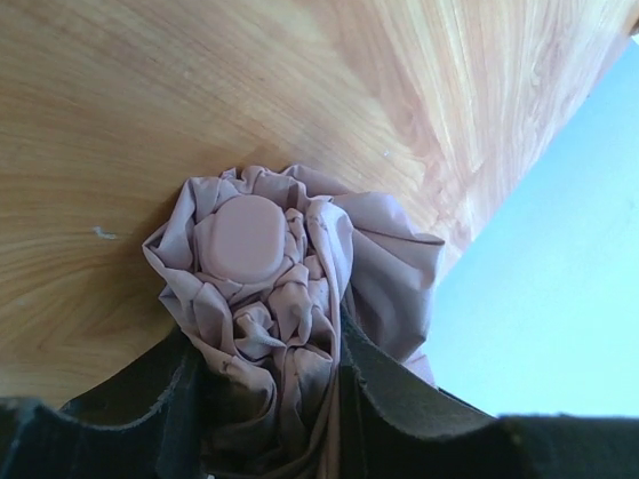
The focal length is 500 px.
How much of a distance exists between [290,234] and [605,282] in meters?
0.71

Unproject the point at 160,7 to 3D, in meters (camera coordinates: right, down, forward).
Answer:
(-0.024, -0.035, 0.073)

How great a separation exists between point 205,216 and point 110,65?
42 millimetres

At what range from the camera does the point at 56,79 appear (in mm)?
66

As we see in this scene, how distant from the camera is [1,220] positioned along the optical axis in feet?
0.24

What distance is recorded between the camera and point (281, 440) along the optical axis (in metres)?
0.10

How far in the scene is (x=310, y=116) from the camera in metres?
0.13

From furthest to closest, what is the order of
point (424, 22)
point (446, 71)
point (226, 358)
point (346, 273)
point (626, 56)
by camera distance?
point (626, 56), point (446, 71), point (424, 22), point (346, 273), point (226, 358)

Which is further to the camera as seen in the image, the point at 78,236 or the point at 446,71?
the point at 446,71

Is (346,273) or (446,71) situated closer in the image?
(346,273)

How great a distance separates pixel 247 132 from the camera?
112mm

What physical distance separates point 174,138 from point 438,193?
9.87 inches

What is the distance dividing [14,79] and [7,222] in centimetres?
2.4

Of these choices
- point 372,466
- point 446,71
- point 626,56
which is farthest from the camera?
point 626,56

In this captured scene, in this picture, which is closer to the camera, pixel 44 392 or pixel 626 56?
pixel 44 392

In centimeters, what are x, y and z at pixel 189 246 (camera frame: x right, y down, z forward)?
(-2.9, 0.2, 10.7)

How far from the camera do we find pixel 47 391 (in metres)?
0.11

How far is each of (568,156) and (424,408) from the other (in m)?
0.74

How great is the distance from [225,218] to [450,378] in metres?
0.71

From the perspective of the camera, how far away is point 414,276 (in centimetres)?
13.2

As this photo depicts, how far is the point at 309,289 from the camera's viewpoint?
0.344 feet

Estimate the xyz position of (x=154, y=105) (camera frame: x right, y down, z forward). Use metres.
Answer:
(-0.029, -0.023, 0.084)

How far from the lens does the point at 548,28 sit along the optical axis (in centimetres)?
27.3
